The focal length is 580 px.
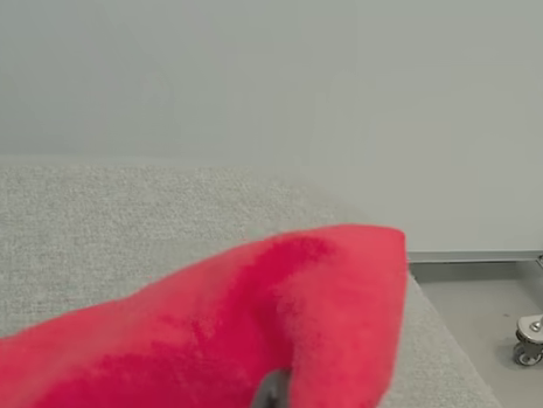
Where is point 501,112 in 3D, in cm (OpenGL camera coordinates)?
(27.4, 10.7, -69.5)

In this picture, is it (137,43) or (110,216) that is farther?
(137,43)

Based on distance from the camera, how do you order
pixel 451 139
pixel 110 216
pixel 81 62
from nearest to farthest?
pixel 110 216, pixel 81 62, pixel 451 139

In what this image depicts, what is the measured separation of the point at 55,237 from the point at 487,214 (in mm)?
674

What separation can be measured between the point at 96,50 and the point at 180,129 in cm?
11.1

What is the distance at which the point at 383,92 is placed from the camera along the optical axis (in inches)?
25.27

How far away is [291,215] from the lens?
324mm

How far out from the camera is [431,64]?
632mm

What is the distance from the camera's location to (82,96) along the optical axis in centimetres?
56.8

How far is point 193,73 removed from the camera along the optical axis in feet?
1.905

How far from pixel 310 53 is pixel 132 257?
1.270 ft

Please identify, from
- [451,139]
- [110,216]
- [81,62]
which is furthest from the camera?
[451,139]

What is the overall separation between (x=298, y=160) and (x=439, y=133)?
17.3 cm

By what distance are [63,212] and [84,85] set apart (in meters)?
0.308

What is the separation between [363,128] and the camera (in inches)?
26.17

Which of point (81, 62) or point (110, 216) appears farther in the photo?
point (81, 62)

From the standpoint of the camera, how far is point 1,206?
279 millimetres

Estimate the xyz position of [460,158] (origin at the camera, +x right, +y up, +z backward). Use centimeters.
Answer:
(23.7, 5.6, -72.6)

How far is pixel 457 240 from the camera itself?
2.720ft

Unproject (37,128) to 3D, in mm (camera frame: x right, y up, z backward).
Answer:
(-222, 71, -577)

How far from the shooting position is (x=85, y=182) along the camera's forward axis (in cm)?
31.2
